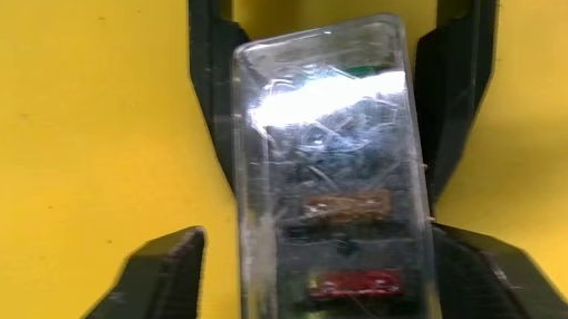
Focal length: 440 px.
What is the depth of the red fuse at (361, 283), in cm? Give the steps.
Physical size ≈ 1.9 cm
Endpoints: (310, 287), (400, 281)
Size in the image = √((400 - 310)² + (287 - 281)²) = 90 px
Depth = focal length · physical size / size in the image = 440 · 1.9 / 90 = 9.3 cm
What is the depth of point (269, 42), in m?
0.104
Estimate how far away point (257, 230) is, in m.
0.101
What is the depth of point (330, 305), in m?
0.094
